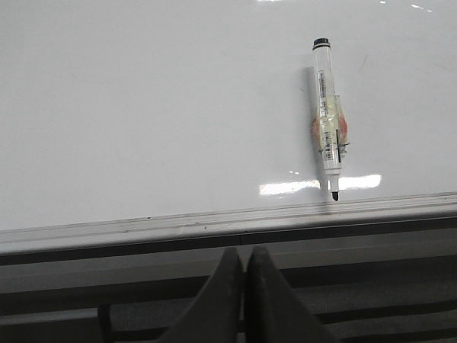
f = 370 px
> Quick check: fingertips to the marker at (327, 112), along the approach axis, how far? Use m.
0.206 meters
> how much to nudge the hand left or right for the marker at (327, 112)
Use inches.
right by 2.8 inches
